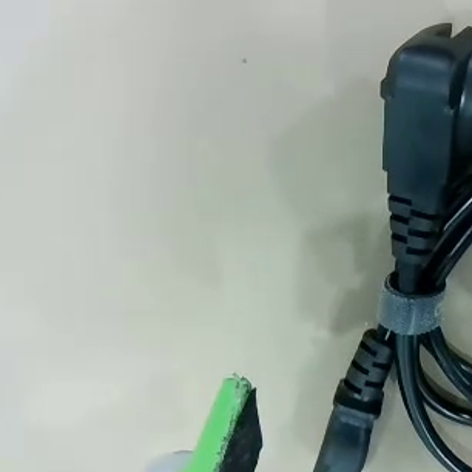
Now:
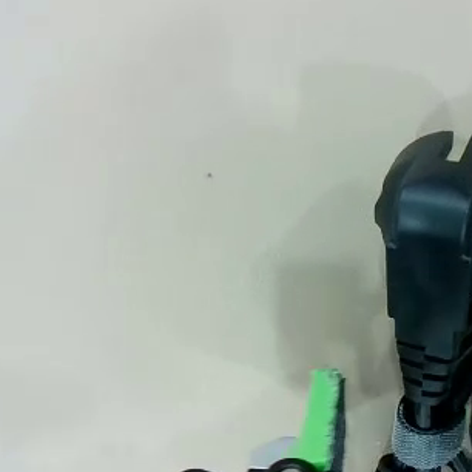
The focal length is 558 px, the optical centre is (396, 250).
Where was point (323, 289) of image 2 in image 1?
[330, 169]
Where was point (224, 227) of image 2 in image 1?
[249, 108]
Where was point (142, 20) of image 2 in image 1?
out of view
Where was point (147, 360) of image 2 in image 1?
[163, 230]
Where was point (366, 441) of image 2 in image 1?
[355, 323]
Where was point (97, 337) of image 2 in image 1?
[120, 206]
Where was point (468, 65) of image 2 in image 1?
out of view
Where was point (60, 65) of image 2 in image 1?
out of view
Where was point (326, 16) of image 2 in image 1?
out of view
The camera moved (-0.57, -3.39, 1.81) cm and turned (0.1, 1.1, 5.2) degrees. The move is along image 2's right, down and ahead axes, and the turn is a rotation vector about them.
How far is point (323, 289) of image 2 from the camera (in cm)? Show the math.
Same point in image 1: (330, 169)
Lens distortion: small
Without the rotation = (330, 169) rotated by (-0.1, -1.1, -5.2) degrees = (312, 177)
Disparity in y = 177 - 289 = -112 px
Pixels from centre = 177 - 250 = -73 px
Depth = (focal length × move down - pixels from centre × move ahead) / disparity = (558 × (-3.39) - (-73) × 1.81) / (-112) = (-1891.62 - (-132.13)) / (-112) = -1759.49 / (-112) = 15.7 cm
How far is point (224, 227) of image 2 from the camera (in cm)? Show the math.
Same point in image 1: (249, 108)
Lens distortion: too large to triangulate
Depth ≈ 15.3 cm
